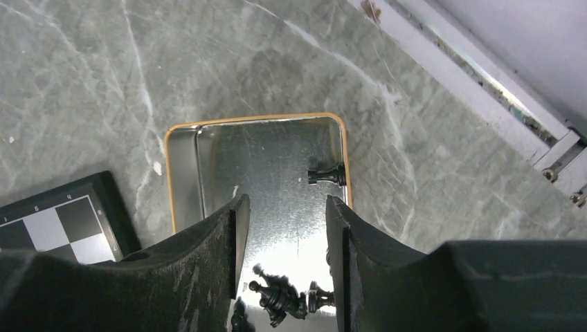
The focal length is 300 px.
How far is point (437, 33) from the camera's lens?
231 mm

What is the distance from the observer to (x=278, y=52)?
0.742ft

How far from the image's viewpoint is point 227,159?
0.239m

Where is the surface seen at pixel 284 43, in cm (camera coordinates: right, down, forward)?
(-1.1, -9.1, 22.5)

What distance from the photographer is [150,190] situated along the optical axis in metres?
0.251

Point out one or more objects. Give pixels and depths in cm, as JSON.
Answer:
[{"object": "orange-rimmed metal tray", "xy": [256, 119], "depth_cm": 22.6}, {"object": "metal rail", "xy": [477, 76], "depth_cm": 23.4}]

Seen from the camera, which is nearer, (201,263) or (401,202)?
(201,263)

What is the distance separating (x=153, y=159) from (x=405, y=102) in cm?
20.5

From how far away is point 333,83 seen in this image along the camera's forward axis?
225 mm

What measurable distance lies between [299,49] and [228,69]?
0.185ft

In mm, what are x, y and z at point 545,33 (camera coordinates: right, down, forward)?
(183, -97, 220)

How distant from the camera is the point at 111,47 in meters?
0.238

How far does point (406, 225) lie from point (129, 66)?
25.4 cm

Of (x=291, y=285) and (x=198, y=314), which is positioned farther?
(x=291, y=285)

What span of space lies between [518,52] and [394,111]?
0.105 m

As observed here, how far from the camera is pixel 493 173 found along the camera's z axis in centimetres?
22.3

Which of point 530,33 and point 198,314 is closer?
point 198,314

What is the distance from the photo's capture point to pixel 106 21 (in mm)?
235
